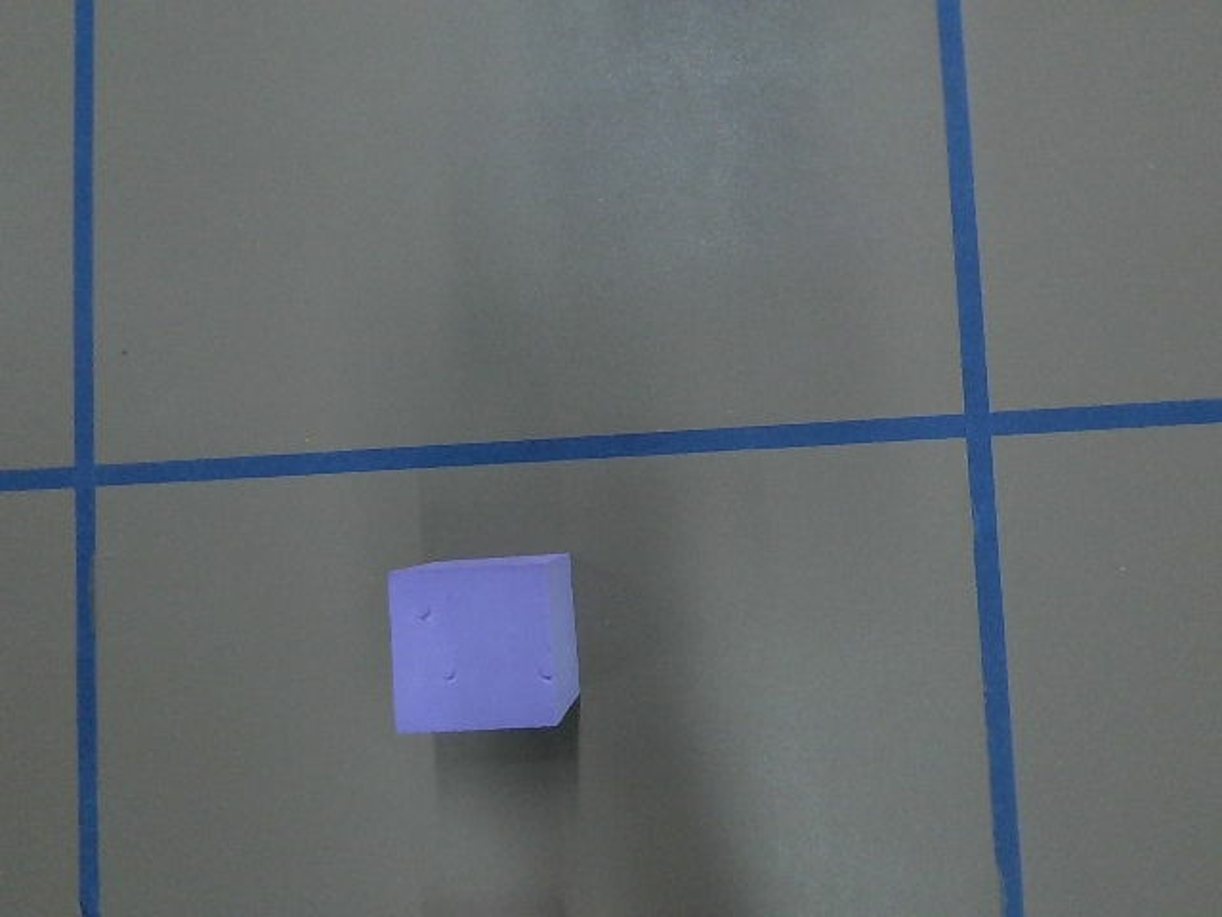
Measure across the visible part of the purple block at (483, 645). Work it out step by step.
Real span ≈ 6.2 cm
Opposite edges: (479, 560), (488, 728)
Span in pixels = √((488 - 479)² + (728 - 560)²) = 168 px
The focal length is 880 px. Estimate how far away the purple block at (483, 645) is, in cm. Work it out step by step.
Distance = focal length × real span / span in pixels = 880 × 6.2 / 168 = 32.5 cm
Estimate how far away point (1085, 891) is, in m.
0.358
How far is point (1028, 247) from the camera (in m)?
0.373
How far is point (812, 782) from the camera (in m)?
0.371
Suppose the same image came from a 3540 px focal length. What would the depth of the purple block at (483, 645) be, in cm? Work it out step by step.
Distance = focal length × real span / span in pixels = 3540 × 6.2 / 168 = 130.6 cm
